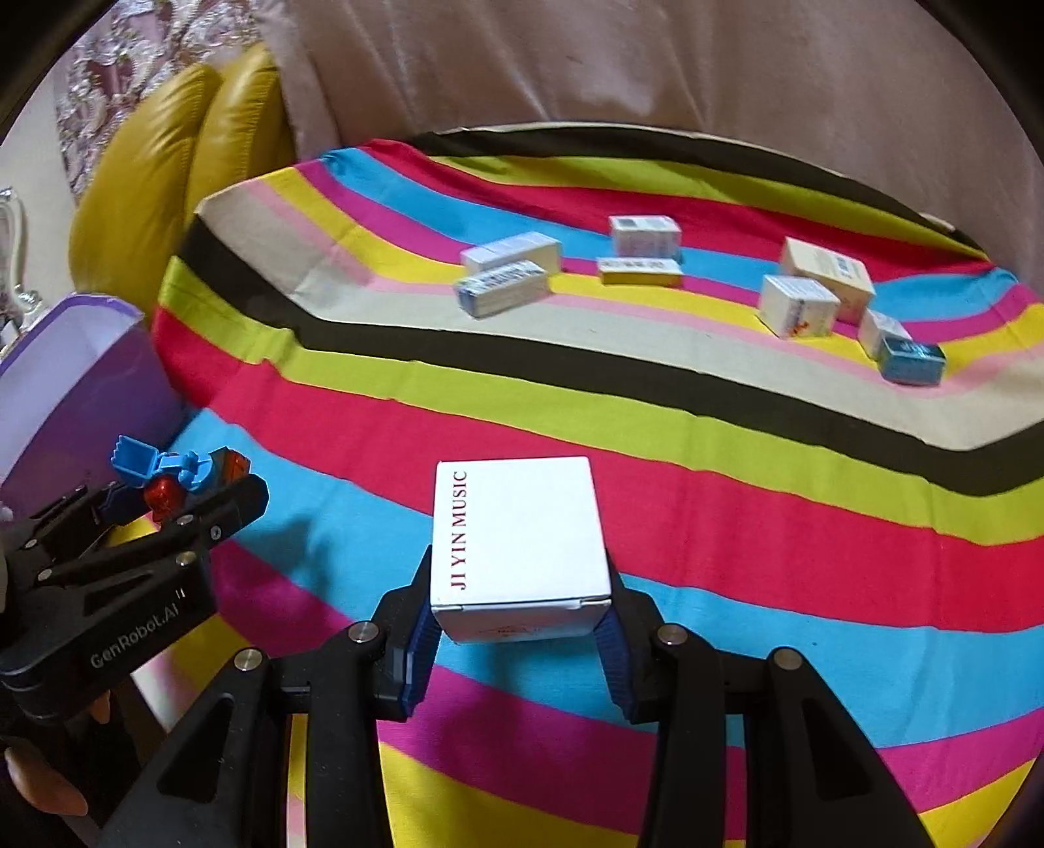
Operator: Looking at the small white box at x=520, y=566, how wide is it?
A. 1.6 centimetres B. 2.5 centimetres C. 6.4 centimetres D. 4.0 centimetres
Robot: D
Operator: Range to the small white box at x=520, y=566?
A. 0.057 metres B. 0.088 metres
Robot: B
